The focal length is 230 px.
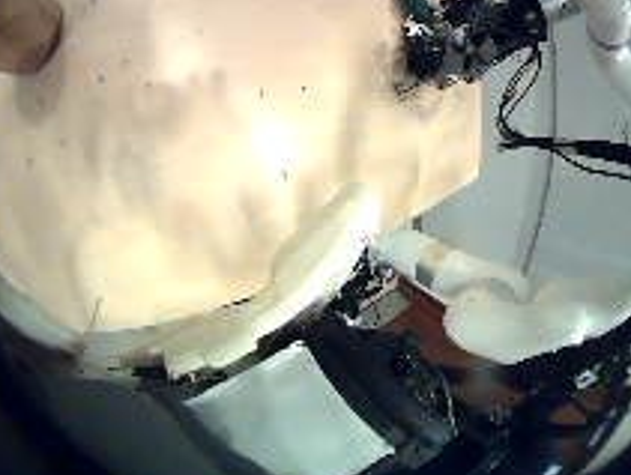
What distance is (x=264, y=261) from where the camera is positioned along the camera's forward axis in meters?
0.363

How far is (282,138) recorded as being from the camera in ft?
0.924

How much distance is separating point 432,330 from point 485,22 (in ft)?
5.624

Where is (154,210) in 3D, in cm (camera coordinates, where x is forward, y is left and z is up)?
(26.0, 20.2, 1.5)

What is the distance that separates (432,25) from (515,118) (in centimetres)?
79.3

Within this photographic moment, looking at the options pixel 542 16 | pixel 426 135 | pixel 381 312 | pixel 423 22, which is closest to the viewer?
pixel 542 16

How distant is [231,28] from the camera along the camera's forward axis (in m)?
0.182

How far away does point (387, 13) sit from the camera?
9.16 inches

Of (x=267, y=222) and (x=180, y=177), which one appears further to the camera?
(x=267, y=222)

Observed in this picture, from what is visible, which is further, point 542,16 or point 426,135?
point 426,135

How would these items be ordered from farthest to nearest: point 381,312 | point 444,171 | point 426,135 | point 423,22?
point 381,312, point 444,171, point 426,135, point 423,22

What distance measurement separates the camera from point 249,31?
19.1cm

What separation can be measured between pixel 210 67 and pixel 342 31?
19.7cm

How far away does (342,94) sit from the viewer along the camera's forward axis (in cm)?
28.1

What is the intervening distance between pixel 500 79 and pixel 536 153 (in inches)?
14.88

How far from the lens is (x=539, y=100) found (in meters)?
0.514

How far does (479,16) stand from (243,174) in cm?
41.0

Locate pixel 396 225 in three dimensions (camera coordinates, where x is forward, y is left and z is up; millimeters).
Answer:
(470, -167, 18)

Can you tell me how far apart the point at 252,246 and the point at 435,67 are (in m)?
0.394

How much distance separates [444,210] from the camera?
1310mm

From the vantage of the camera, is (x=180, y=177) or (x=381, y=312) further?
(x=381, y=312)

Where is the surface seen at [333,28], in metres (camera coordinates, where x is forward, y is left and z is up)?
(0.222, -0.016, 0.285)

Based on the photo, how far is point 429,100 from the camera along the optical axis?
359 millimetres
